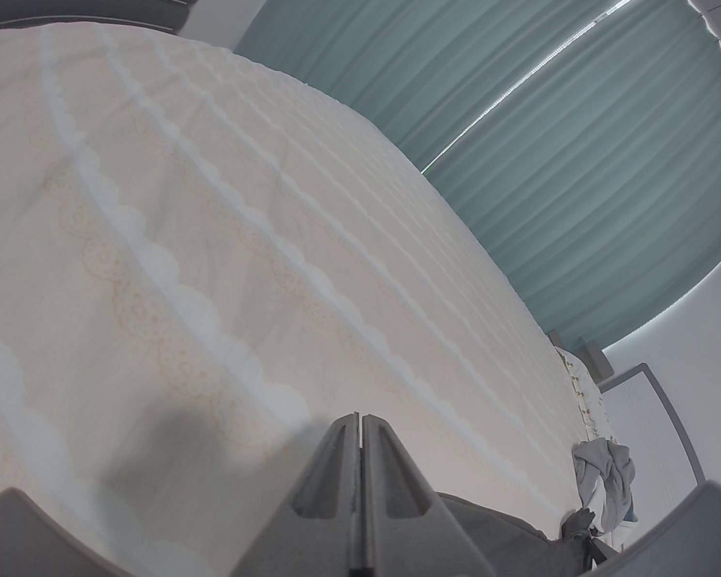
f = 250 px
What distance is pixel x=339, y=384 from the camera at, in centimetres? Depth: 13 cm.
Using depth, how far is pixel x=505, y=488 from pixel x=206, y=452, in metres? 0.25 m or so.
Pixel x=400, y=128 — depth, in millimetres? Maybe 1263 mm.
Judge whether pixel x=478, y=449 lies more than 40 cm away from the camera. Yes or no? No.
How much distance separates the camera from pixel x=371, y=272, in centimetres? Pixel x=371, y=272 sits about 22 cm away.
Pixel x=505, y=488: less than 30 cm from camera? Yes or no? Yes.
